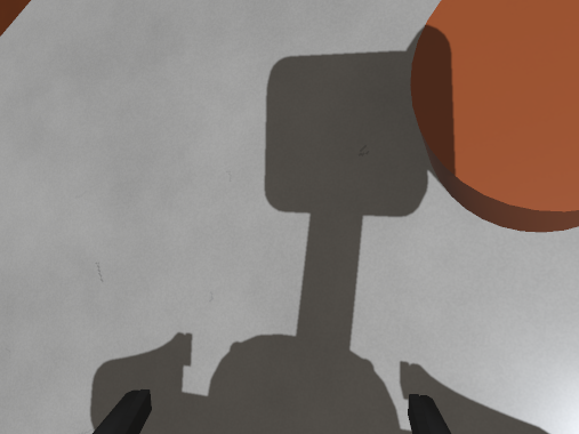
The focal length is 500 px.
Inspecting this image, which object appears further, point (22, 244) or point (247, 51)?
point (22, 244)

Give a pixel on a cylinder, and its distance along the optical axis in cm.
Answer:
(552,82), 10.1 cm

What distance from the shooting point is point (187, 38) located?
0.18 meters

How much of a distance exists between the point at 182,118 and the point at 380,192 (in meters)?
0.07

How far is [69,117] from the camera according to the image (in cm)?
19.1

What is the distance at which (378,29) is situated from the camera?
0.15 m

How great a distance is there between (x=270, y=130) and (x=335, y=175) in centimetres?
2.7

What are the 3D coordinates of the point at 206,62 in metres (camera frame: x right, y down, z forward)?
(-0.028, -0.053, 0.174)

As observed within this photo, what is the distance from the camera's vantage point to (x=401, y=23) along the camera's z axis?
0.496 ft

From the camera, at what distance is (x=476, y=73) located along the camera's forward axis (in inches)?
4.20

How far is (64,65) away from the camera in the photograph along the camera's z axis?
0.643 ft

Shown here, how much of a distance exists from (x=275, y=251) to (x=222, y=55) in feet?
0.23

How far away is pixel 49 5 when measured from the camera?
0.20 m

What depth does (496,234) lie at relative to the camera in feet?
0.44

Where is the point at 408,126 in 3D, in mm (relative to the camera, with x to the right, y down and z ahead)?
(35, -27, 146)

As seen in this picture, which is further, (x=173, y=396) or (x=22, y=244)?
(x=22, y=244)

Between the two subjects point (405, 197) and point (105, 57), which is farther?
point (105, 57)

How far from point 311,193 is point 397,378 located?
59 mm
